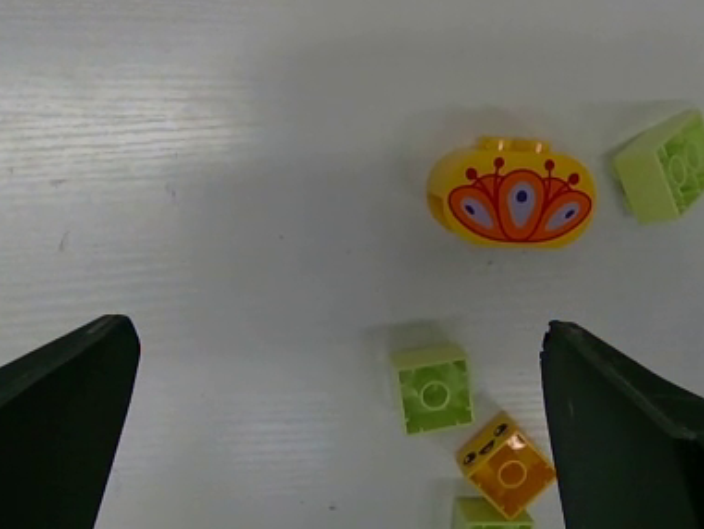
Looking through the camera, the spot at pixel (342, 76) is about 29.9 centimeters away.
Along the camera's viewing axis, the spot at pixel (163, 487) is 32.4 centimeters out.
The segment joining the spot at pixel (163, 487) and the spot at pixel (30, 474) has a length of 23.1 centimeters.
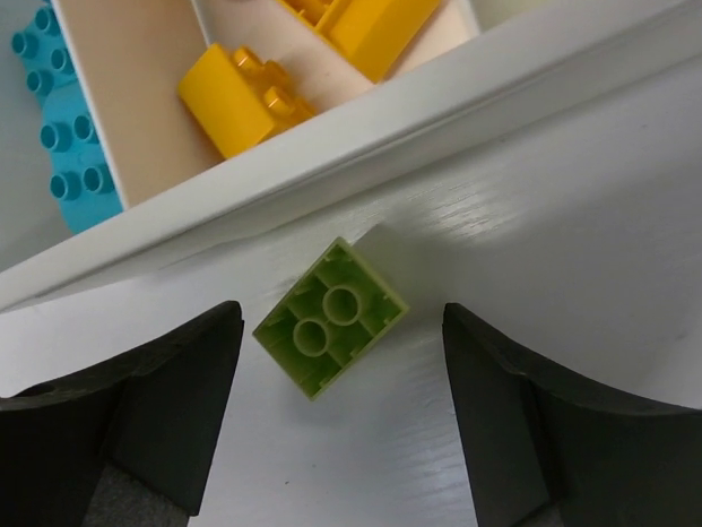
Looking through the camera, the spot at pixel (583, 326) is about 13.4 centimeters away.
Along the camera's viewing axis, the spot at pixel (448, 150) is 12.7 centimeters out.
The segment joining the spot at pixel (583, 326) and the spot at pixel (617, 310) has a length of 1.1 centimeters.
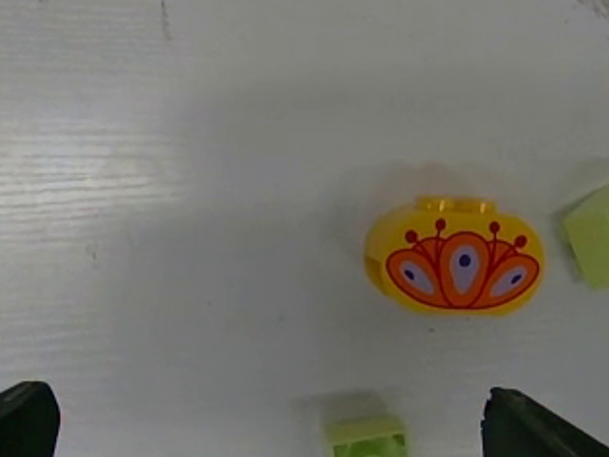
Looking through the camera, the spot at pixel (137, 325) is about 30.0 centimeters away.
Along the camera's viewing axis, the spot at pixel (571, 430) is 11.3 centimeters out.
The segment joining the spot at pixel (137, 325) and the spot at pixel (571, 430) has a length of 21.5 centimeters.
